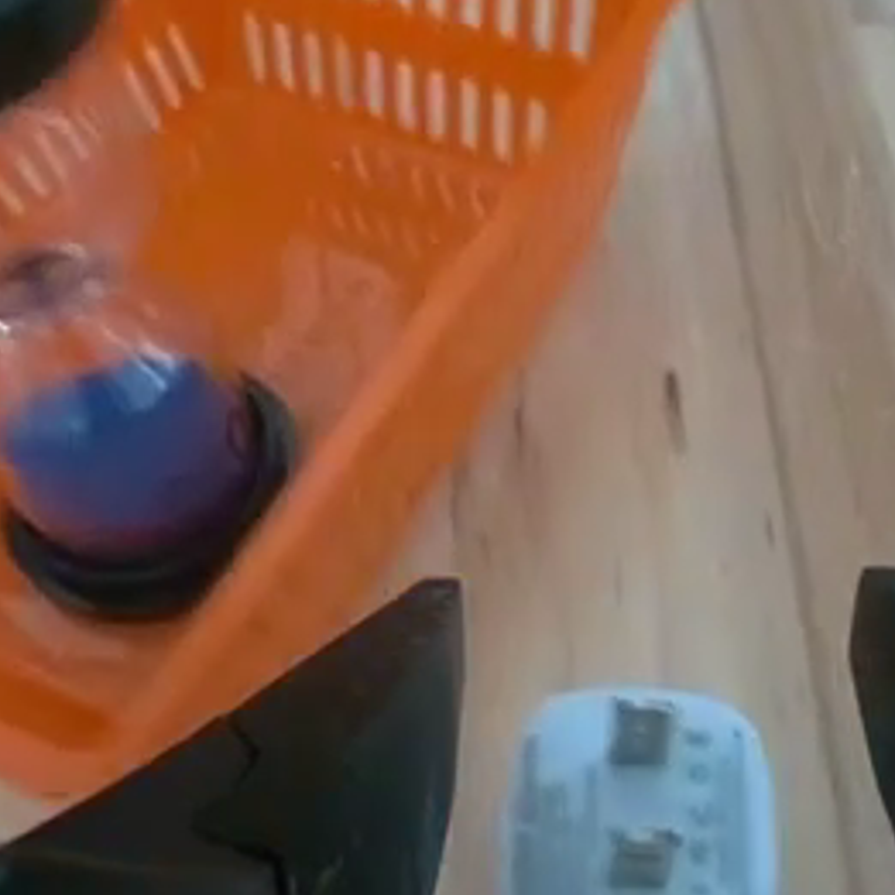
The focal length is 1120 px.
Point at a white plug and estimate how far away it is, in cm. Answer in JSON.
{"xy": [642, 879], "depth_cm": 11.4}
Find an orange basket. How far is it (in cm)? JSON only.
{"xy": [392, 15], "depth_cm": 20.5}
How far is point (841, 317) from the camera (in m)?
0.203
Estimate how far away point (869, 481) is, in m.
0.182
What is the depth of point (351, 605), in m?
0.165
